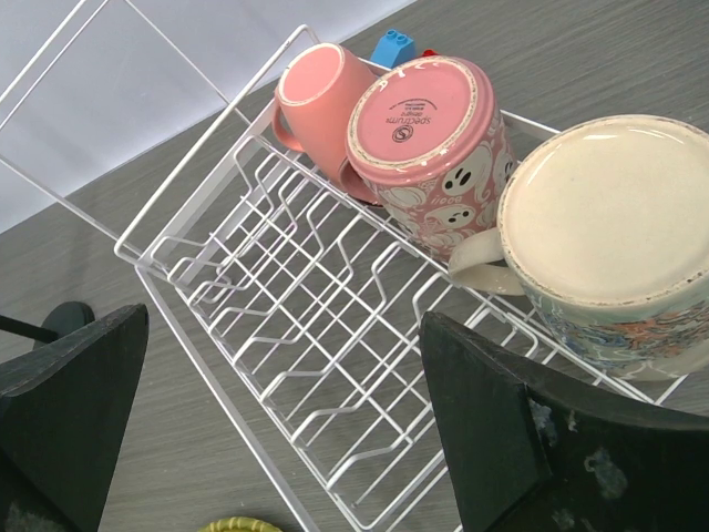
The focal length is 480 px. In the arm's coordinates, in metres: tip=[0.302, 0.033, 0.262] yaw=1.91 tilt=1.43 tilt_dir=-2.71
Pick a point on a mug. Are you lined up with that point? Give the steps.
Mug: at (617, 238)
Spot straight below the gripper: (475, 442)
Error right in the image ≈ 0.099 m
Error up in the image ≈ 0.030 m
Image right, in the arm's axes = (cos(yaw), sin(yaw)) = (cos(1.91), sin(1.91)) = (-0.333, 0.943)
Image up, in the arm's axes = (-sin(yaw), cos(yaw)) = (-0.943, -0.333)
Move = error right × image right + error up × image up = 0.099 × (-0.333, 0.943) + 0.030 × (-0.943, -0.333) = (-0.061, 0.083) m
Target = tip + move = (0.302, 0.033) + (-0.061, 0.083) = (0.241, 0.116) m
Length of the move = √((-0.061)² + 0.083²) = 0.103 m
Lined up (within 0.02 m)? 0.103 ≥ 0.02, so no
